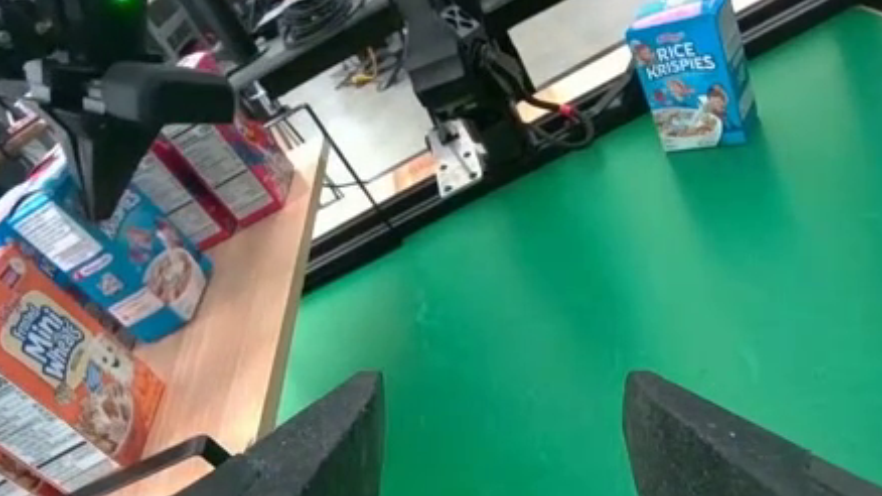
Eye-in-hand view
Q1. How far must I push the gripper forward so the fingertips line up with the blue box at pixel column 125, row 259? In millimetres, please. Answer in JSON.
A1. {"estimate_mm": 306}

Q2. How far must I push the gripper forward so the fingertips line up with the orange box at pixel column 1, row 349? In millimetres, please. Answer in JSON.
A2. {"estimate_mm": 182}

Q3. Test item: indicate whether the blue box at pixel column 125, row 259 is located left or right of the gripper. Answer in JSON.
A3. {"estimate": "left"}

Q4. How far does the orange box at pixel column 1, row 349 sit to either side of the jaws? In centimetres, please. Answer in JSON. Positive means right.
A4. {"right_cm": -22.3}

